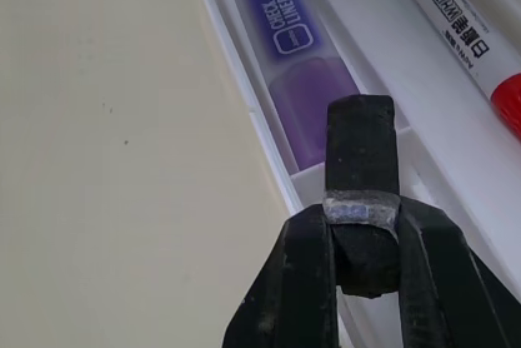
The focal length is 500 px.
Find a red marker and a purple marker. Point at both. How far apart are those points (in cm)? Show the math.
Red marker: at (497, 70), depth: about 14.6 cm
Purple marker: at (306, 74), depth: about 15.2 cm
Difference in the image plane: about 5.7 cm
Depth difference = 15.2 - 14.6 = 0.6 cm
Total distance = sqrt(difference in the image plane^2 + depth difference^2) = sqrt(5.7^2 + 0.6^2) = 5.7 cm
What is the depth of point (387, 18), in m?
0.177
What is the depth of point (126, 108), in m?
0.179
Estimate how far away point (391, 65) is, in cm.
16.7
